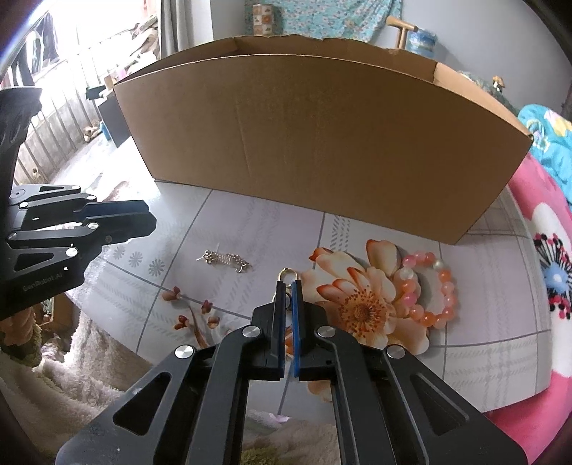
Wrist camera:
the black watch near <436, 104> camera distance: Black watch not visible.
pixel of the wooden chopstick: Not in frame.
